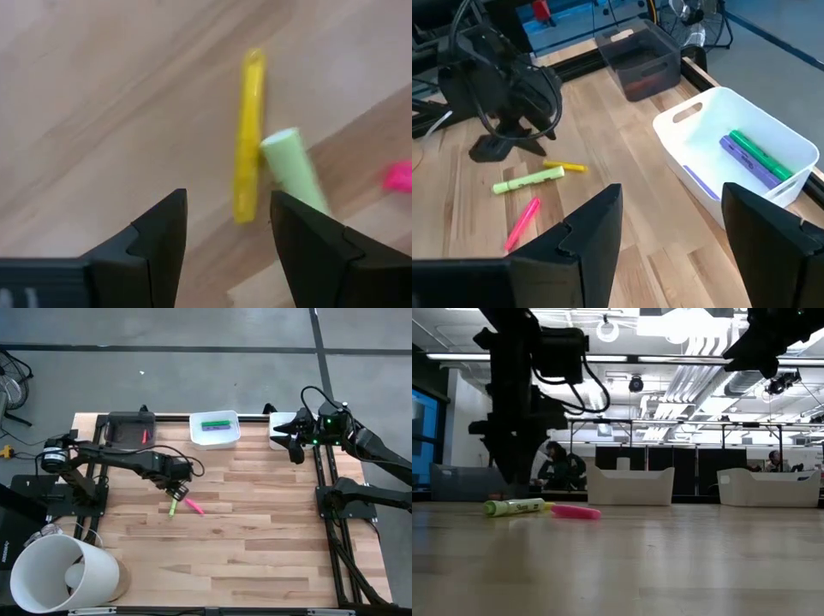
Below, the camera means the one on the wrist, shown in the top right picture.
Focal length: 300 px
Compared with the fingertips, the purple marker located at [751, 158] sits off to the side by 140 millimetres right.
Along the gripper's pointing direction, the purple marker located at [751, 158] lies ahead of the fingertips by 300 millimetres.
